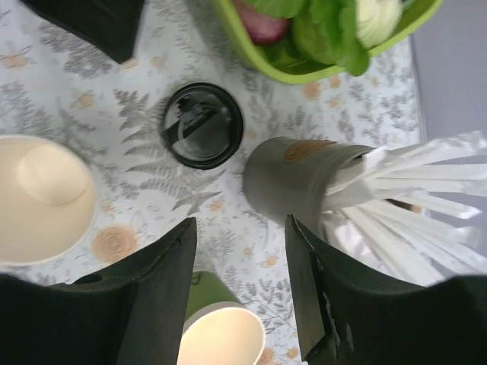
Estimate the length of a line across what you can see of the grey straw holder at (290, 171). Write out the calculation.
Real size ≈ 9.6 cm
Edges: (273, 221), (317, 140)
Size in the image = √((317 − 273)² + (221 − 140)²) = 92 px
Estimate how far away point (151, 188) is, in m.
0.33
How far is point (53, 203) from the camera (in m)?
0.30
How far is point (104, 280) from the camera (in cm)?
7.3
